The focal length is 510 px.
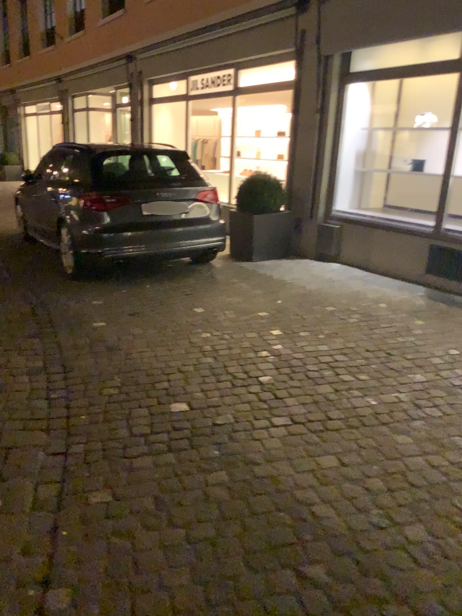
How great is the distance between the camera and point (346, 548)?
179cm

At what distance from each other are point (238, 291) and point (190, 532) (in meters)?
3.20

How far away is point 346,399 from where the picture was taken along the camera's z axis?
2846 mm

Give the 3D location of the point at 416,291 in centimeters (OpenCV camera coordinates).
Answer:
(180, -10, 491)

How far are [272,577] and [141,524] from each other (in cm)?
53

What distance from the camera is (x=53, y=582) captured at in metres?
1.65

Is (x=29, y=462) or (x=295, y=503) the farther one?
(x=29, y=462)

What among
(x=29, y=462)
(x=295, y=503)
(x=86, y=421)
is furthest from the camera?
(x=86, y=421)

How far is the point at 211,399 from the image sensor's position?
9.36 ft

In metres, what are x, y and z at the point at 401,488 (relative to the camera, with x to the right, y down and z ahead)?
(0.71, 0.78, 2.11)

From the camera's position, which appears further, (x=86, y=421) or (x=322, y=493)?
(x=86, y=421)

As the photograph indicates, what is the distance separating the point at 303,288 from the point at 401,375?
1.95m

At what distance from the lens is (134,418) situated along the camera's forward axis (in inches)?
104

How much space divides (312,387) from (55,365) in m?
1.64

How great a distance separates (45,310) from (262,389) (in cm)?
225

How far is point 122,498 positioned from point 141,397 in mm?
873

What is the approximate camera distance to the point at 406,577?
1.67 m

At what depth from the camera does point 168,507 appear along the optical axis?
1.99 metres

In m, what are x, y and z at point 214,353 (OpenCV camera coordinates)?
(-0.11, 0.36, 3.48)

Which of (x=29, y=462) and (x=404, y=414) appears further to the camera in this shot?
(x=404, y=414)

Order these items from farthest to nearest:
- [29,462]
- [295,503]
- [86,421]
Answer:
1. [86,421]
2. [29,462]
3. [295,503]

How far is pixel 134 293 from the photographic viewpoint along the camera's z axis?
482 cm

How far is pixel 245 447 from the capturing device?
7.85ft
